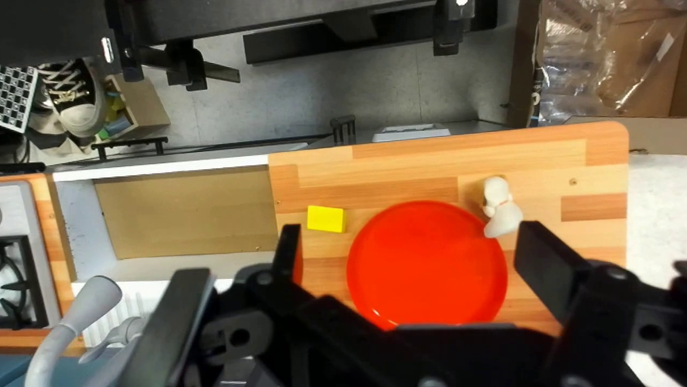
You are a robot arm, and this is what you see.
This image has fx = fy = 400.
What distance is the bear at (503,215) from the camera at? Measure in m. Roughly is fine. approx. 0.42 metres
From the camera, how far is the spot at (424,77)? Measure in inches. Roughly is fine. approx. 39 inches
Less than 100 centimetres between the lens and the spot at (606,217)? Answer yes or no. yes
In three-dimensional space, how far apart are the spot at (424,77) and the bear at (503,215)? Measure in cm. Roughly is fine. approx. 64 centimetres
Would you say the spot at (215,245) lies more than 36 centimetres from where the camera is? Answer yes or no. yes
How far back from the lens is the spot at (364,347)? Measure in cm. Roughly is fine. approx. 8 centimetres
